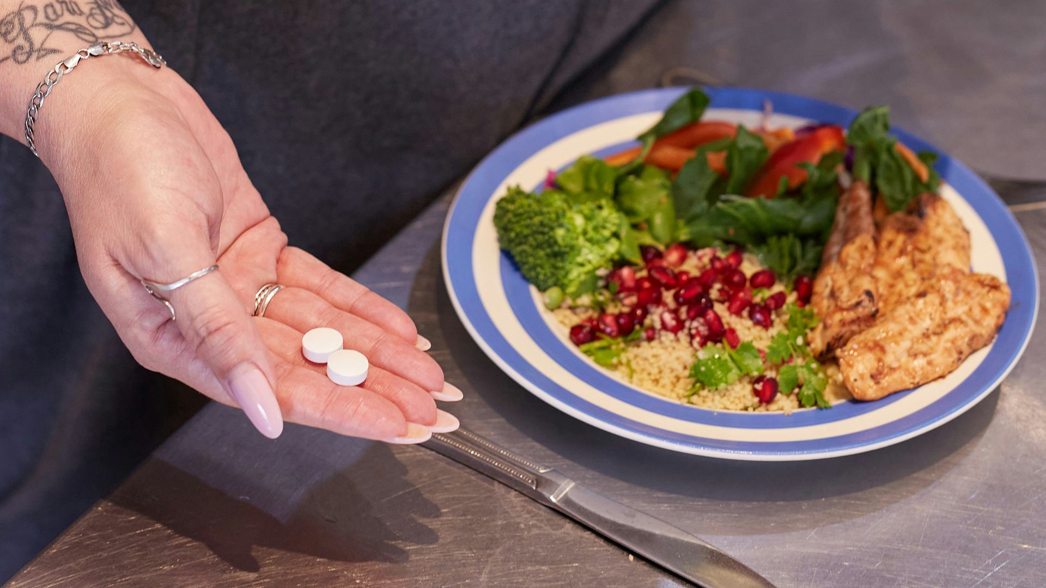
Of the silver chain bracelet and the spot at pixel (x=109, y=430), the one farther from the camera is the spot at pixel (x=109, y=430).
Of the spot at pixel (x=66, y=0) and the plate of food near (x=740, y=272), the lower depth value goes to the spot at pixel (x=66, y=0).
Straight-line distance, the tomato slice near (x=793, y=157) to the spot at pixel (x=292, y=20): 26.1 centimeters.
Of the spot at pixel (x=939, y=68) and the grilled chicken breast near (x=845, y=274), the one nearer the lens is the grilled chicken breast near (x=845, y=274).
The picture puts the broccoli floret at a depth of 35.7 centimeters.
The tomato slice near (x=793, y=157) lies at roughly 41.0 centimeters from the camera.
